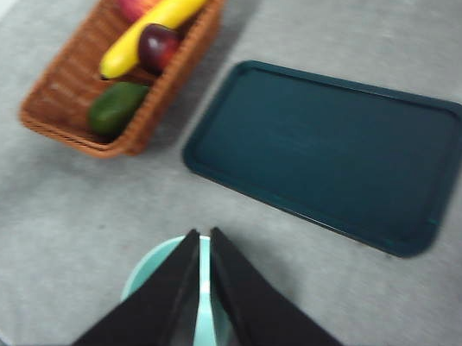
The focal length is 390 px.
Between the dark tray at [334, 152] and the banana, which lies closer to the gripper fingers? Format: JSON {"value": "dark tray"}
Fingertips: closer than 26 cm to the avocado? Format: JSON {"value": false}
